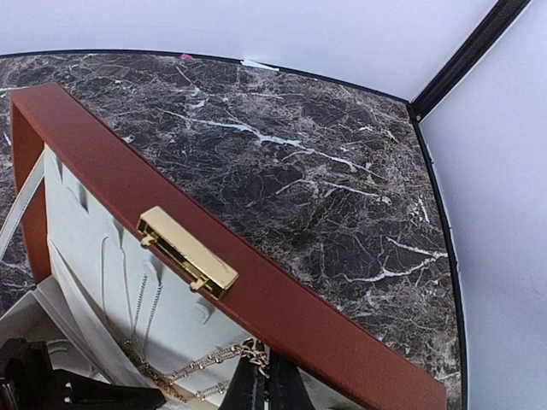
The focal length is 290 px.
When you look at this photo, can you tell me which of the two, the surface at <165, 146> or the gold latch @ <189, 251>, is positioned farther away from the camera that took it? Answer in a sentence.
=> Given the surface at <165, 146> and the gold latch @ <189, 251>, the farther one from the lens is the surface at <165, 146>.
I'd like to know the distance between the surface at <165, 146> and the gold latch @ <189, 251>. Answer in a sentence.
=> A string stretched from the surface at <165, 146> to the gold latch @ <189, 251> would measure 281 mm.
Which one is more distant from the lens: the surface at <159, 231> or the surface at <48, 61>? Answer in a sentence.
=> Out of the surface at <159, 231> and the surface at <48, 61>, the one further from the camera is the surface at <48, 61>.
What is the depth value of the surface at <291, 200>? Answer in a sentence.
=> The image puts the surface at <291, 200> at a depth of 344 mm.
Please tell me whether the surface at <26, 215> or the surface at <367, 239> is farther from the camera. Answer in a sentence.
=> Of the surface at <26, 215> and the surface at <367, 239>, the one sitting further away is the surface at <367, 239>.
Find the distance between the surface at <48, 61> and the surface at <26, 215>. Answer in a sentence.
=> The distance of the surface at <48, 61> from the surface at <26, 215> is about 378 mm.
